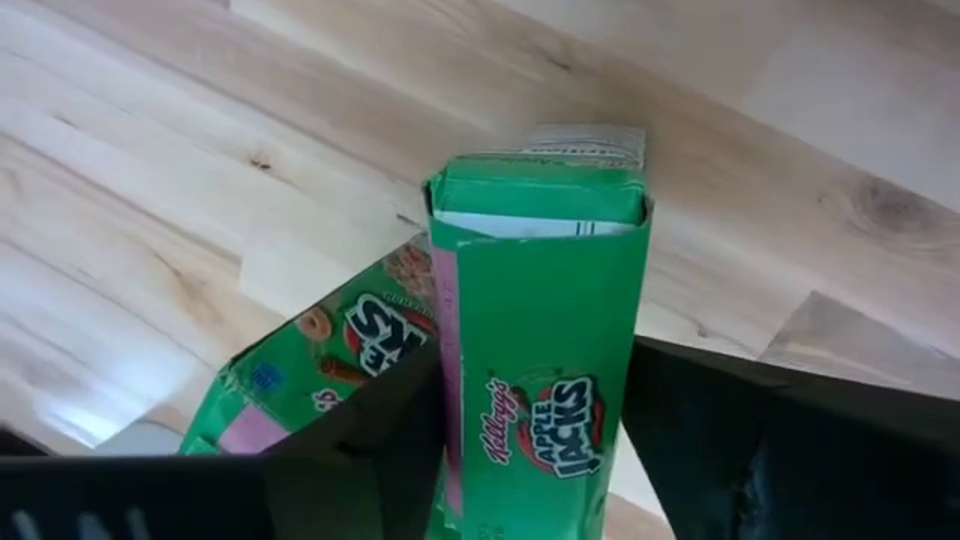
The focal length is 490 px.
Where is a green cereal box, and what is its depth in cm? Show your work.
Location: (543, 381)
Edges: (441, 339), (633, 336)
Apparent size = √((633 - 441)² + (339 - 336)²) = 192 px
Real size ≈ 3.1 cm
Depth = focal length · real size / apparent size = 490 · 3.1 / 192 = 7.9 cm
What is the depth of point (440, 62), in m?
0.190
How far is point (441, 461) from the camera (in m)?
0.092
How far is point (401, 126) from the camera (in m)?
0.205
